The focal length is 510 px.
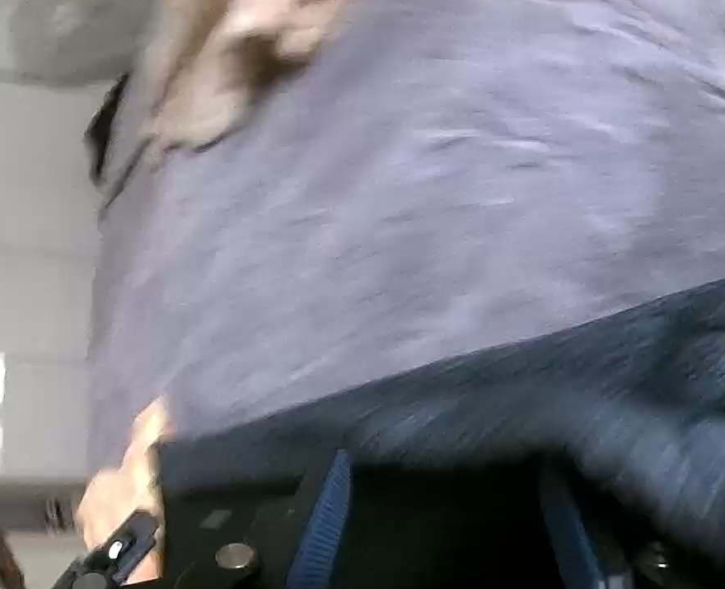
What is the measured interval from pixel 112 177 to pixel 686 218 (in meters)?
0.992

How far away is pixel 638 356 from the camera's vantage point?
110mm

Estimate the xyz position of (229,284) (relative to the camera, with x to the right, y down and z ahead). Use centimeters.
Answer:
(-8.3, -0.7, 30.8)

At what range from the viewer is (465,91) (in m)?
0.169

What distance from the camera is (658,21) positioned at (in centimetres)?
10.8

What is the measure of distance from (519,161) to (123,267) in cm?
65.3

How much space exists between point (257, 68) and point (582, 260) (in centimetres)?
28.9

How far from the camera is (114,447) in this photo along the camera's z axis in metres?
0.592

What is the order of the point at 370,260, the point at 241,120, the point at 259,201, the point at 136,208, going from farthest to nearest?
the point at 136,208 > the point at 241,120 > the point at 259,201 > the point at 370,260

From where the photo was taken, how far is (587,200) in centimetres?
12.6

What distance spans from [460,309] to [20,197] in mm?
1960

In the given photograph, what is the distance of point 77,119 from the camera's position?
1774mm

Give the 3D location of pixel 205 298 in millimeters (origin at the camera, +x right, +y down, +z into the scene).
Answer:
(-108, 2, 335)

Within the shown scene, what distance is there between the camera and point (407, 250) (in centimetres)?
18.5

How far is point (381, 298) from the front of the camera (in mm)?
192

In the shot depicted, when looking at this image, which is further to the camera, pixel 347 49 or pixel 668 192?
pixel 347 49

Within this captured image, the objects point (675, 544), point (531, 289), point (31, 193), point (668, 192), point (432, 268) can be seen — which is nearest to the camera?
point (675, 544)

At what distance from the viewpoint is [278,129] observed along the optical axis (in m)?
0.293

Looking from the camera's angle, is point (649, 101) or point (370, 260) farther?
point (370, 260)

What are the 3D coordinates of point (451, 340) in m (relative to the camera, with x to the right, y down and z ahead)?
(0.028, 0.015, 0.159)

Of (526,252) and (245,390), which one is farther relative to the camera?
(245,390)

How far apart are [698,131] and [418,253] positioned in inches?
4.09

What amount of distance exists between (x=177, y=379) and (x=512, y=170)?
31.6 centimetres
